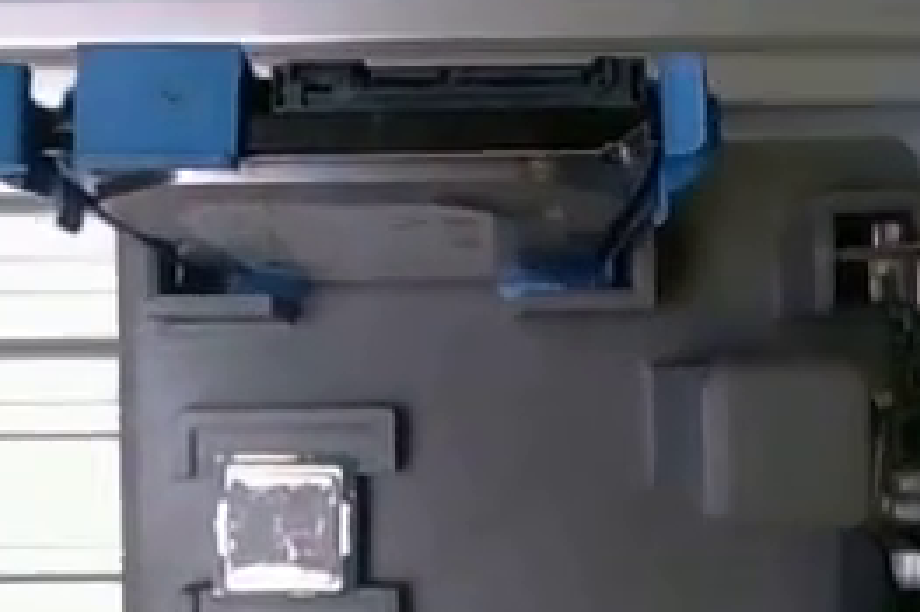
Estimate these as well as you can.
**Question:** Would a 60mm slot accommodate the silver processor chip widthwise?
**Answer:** Yes

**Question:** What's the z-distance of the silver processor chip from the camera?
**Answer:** Around 359mm

